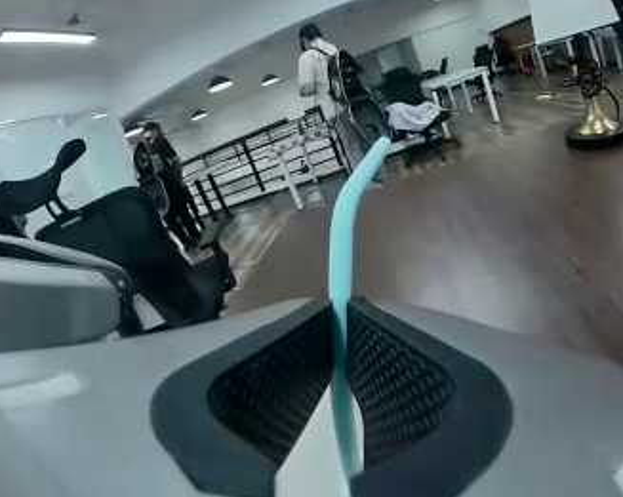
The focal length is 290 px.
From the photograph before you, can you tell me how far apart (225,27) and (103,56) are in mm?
2279

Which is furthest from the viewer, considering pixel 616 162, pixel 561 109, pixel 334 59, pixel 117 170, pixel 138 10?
pixel 117 170

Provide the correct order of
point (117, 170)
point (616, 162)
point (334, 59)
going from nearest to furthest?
point (616, 162), point (334, 59), point (117, 170)

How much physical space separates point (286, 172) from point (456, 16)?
4.225 m

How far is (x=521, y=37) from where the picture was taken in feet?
10.928

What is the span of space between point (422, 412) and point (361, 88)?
233.4 cm

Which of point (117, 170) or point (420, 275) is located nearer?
point (420, 275)

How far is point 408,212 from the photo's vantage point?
18.77 inches

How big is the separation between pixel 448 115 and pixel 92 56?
524.6cm

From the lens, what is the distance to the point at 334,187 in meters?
3.236

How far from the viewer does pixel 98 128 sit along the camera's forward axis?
377.9cm

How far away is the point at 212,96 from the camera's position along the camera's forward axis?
4.293 m

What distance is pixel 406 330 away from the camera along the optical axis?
8.6cm

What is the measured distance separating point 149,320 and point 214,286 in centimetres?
28.8

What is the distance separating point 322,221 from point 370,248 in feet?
0.657

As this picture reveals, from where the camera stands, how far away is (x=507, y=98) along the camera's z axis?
3408mm

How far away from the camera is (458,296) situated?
27.9 cm

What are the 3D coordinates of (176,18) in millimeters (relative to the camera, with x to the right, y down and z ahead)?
(-2009, -2986, 2976)

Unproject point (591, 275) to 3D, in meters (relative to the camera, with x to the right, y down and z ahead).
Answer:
(0.250, 0.044, 0.202)

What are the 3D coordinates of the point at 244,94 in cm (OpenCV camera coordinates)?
(-117.6, -247.7, 427.3)

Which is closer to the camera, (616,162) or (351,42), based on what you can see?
(616,162)

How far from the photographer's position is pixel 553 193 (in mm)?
318
